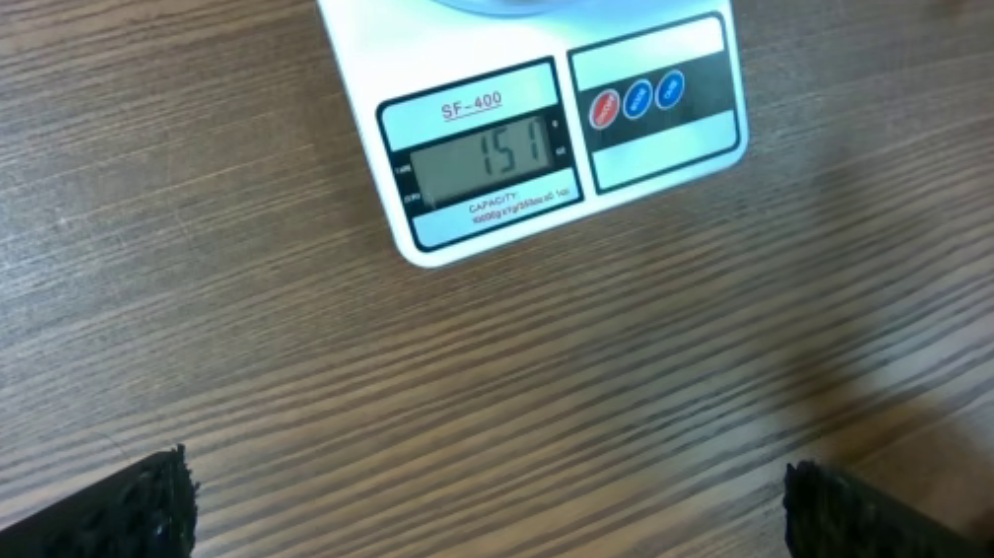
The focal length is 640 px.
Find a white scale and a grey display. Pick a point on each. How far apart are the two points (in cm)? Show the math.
White scale: at (541, 115), depth ≈ 23.6 cm
Grey display: at (486, 158), depth ≈ 23.3 cm
Gap in the image plane ≈ 2.6 cm
Depth gap = 23.6 − 23.3 = 0.3 cm
Total distance = √(gap in the image plane² + depth gap²) = √(2.6² + 0.3²) = 2.6 cm
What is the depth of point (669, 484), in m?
0.291
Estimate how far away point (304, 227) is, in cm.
23.7
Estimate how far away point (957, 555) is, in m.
0.067
